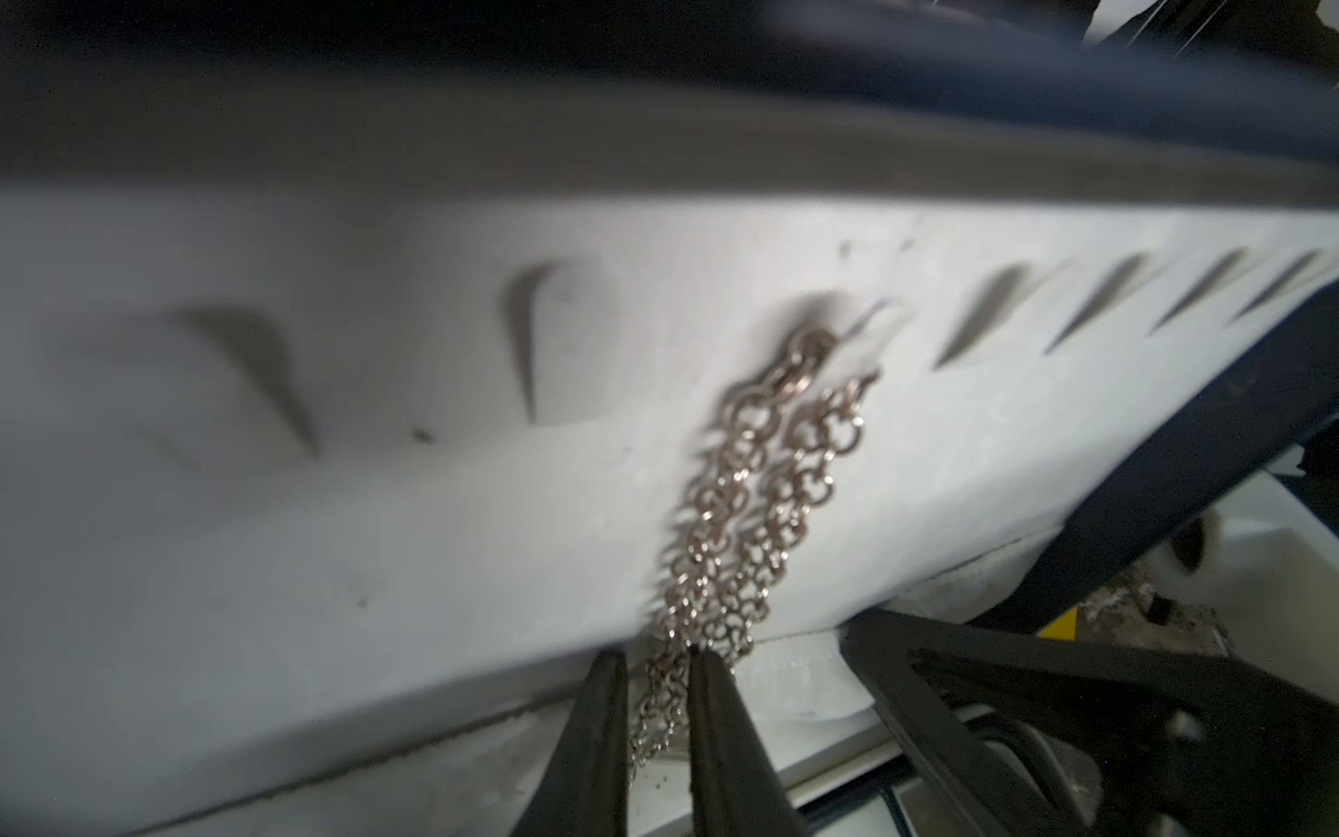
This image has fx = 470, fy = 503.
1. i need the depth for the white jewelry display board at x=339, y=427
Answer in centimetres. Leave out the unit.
4.8
